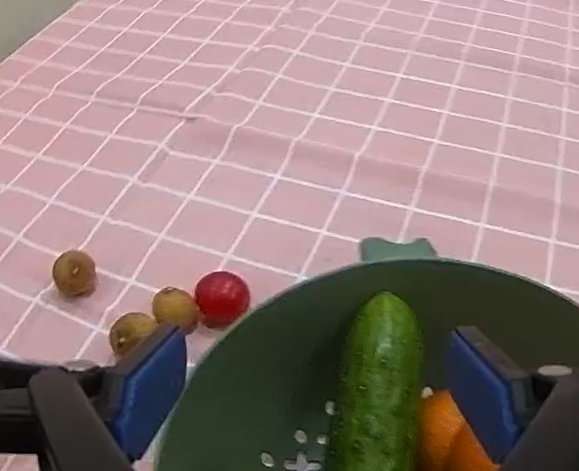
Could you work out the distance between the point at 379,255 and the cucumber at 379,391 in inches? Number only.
2.3
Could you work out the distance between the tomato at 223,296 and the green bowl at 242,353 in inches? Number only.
3.4
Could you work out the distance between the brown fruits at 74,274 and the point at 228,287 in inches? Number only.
3.6
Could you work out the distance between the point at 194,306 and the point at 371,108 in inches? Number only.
8.9
